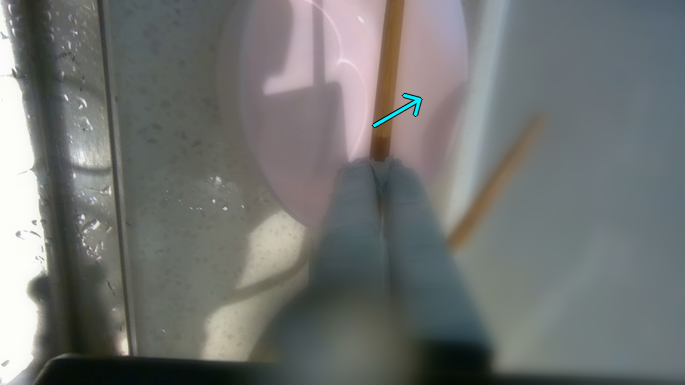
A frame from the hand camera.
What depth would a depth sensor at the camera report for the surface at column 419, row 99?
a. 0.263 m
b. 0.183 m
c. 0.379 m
b.
